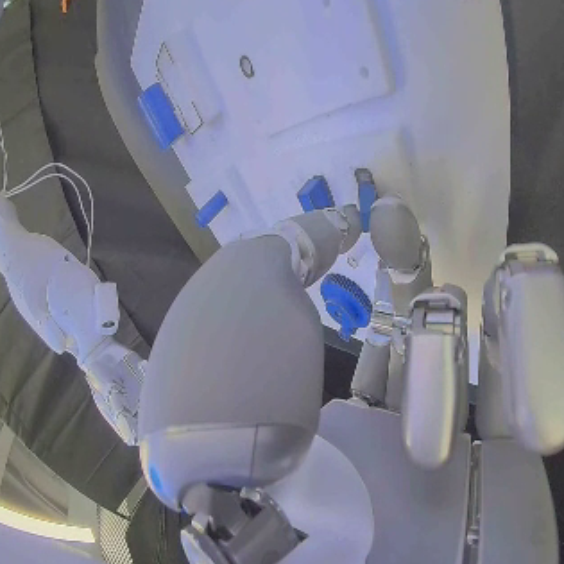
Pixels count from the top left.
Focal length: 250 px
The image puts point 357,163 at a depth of 5in.
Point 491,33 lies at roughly 2in from the camera.
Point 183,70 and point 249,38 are 3in apart.
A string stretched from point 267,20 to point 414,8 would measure 3in.
